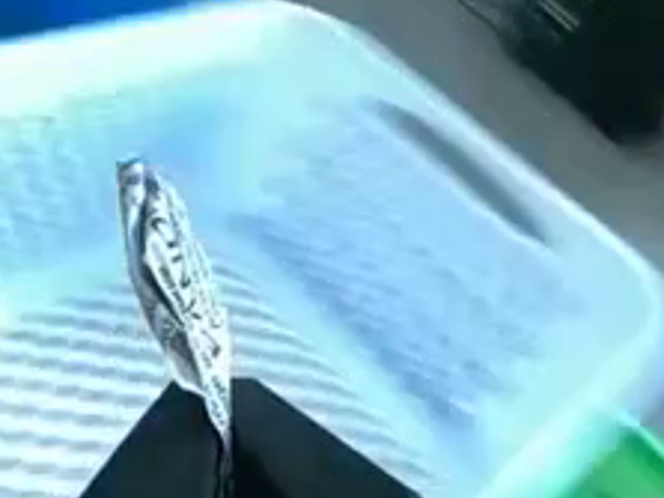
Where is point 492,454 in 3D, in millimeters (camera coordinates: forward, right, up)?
(298, 45, -60)

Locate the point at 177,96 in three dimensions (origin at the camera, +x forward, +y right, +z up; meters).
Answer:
(0.286, -0.047, 0.046)

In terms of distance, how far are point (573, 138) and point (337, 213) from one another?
96.72 inches

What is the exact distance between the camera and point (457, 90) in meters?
2.599

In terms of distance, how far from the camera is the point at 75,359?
272 millimetres

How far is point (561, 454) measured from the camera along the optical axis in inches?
8.03

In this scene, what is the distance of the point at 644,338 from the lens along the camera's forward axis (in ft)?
0.844

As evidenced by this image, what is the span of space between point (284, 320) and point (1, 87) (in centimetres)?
13.3

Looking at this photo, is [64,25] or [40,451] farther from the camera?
[64,25]

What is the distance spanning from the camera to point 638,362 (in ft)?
0.794

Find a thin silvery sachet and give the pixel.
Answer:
(177, 293)

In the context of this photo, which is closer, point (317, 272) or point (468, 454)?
point (468, 454)

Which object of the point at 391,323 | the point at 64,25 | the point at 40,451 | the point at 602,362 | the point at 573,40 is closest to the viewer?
the point at 40,451

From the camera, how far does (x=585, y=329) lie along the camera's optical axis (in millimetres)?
281

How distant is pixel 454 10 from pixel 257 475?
301.4 cm

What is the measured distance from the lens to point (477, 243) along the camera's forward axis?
11.67 inches

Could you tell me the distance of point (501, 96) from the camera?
2.680 m

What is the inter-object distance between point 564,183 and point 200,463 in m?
2.477
